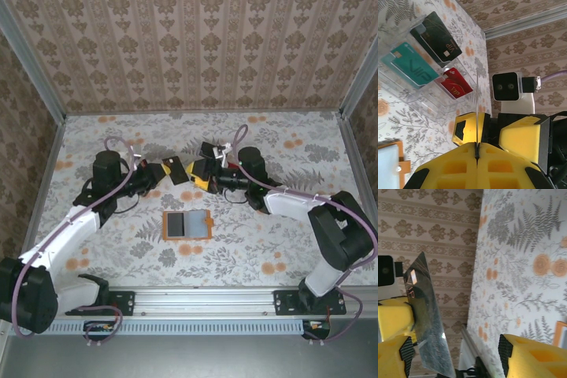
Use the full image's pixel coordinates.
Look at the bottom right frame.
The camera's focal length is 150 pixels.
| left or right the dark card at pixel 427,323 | left |
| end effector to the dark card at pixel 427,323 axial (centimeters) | 2.5 |
